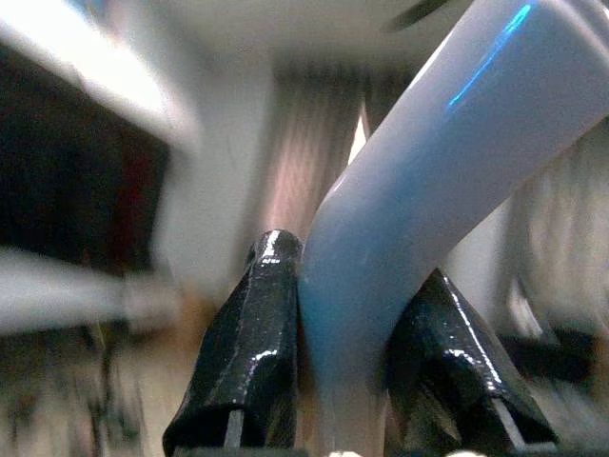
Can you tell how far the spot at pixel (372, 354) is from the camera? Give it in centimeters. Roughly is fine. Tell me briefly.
The depth of the spot at pixel (372, 354) is 7 centimeters.
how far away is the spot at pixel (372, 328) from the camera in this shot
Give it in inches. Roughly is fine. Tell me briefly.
The camera is separated from the spot at pixel (372, 328) by 3 inches.
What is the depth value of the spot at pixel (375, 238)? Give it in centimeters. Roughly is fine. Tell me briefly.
Along the camera's viewing axis, the spot at pixel (375, 238) is 6 centimeters out.
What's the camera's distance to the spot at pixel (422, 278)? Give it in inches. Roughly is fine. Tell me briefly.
From where the picture was taken, the spot at pixel (422, 278) is about 3 inches away.
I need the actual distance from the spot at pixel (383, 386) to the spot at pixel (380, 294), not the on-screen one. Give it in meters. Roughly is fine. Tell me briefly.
Straight-line distance, the spot at pixel (383, 386) to the spot at pixel (380, 294): 0.02 meters.
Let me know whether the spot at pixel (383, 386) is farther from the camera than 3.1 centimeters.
yes
